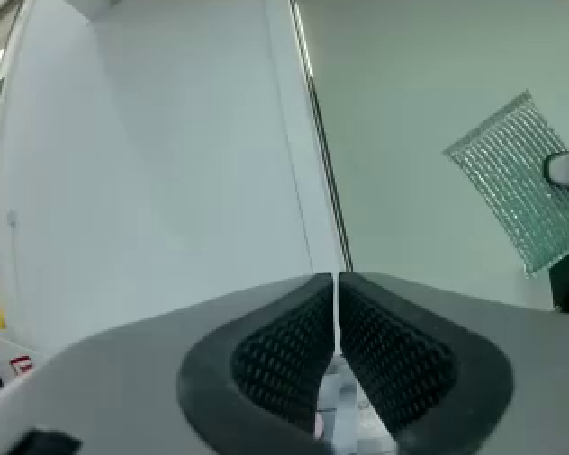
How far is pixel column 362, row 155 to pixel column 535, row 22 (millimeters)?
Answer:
Around 1271 mm.
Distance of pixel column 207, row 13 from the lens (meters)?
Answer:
Around 1.04 m.
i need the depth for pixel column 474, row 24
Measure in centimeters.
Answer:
Around 89 cm.
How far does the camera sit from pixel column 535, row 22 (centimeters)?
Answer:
Around 79 cm.
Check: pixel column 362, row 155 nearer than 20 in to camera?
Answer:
Nope.
